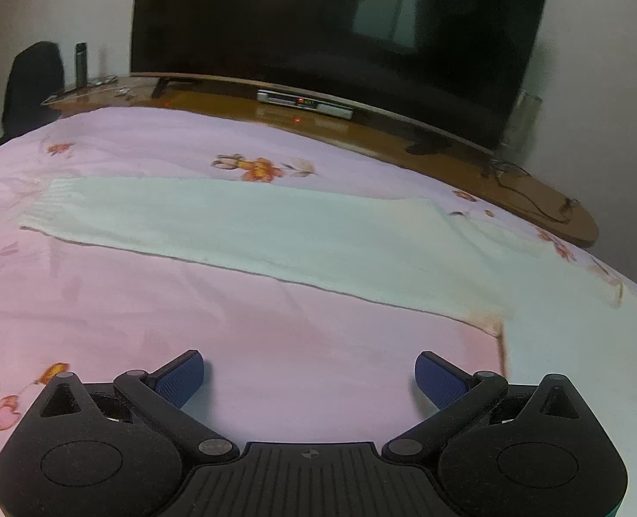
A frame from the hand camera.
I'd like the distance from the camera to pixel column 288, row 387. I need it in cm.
14.2

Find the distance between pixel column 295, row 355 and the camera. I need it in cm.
15.7

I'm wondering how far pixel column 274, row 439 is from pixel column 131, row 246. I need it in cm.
14.9

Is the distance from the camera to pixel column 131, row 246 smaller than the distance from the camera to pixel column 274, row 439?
no

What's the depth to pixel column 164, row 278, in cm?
17.5

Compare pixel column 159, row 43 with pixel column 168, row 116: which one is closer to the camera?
pixel column 168, row 116

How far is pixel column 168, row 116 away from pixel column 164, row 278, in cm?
31.7

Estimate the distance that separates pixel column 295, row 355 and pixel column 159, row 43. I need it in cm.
106.8

